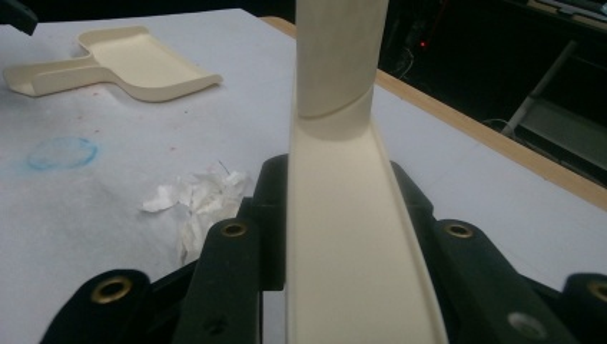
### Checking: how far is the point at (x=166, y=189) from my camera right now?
Roughly 25 cm

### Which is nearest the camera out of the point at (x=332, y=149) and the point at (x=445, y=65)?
The point at (x=332, y=149)

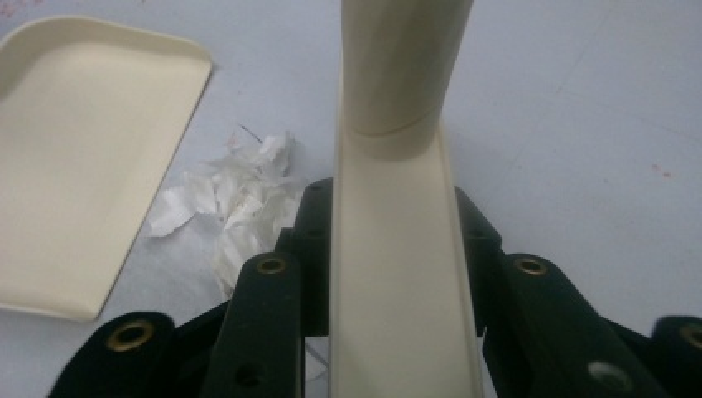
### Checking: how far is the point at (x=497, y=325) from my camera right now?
Roughly 7 cm

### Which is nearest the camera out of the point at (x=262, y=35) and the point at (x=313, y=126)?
The point at (x=313, y=126)

